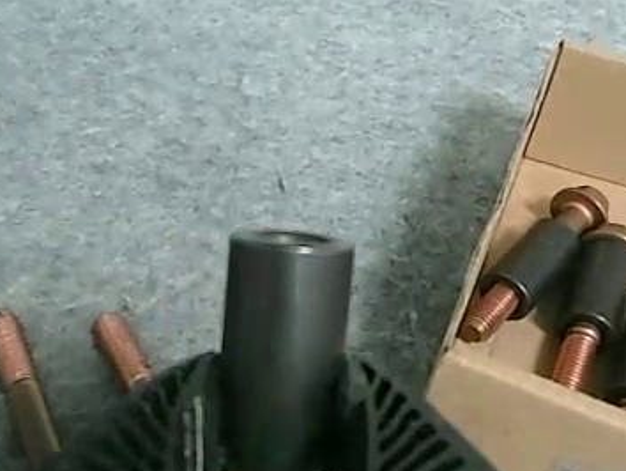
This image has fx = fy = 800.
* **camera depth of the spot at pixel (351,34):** 14 inches
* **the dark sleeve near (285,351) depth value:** 5 inches
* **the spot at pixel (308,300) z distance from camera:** 5 inches
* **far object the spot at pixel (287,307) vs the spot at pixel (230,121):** The spot at pixel (230,121)
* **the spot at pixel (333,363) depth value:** 5 inches
